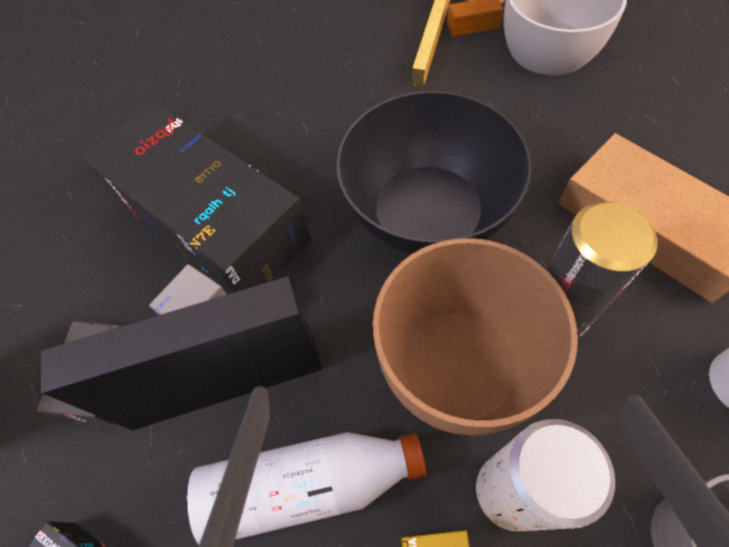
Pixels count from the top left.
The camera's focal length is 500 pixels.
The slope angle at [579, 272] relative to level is 90 deg.
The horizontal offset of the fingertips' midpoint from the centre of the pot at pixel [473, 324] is 11 centimeters.
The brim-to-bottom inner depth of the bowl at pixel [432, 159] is 7 centimeters.
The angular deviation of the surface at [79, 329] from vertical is 90 deg.
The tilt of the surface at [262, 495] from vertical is 78 deg.
